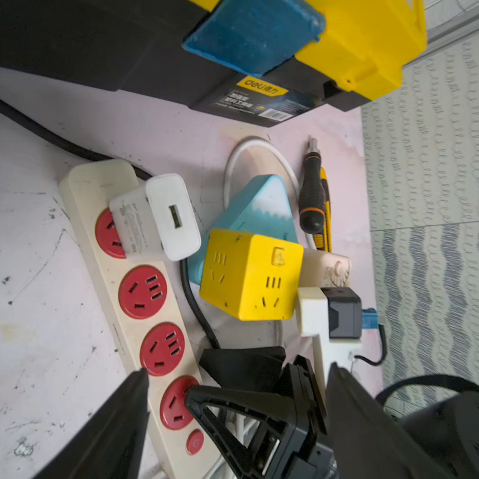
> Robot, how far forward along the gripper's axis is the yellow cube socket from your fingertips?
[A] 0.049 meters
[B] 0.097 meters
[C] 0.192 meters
B
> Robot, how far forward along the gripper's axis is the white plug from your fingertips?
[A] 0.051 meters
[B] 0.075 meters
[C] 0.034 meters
B
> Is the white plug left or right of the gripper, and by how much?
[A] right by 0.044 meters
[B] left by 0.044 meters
B
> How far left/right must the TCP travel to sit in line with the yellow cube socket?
Right by 0.008 meters
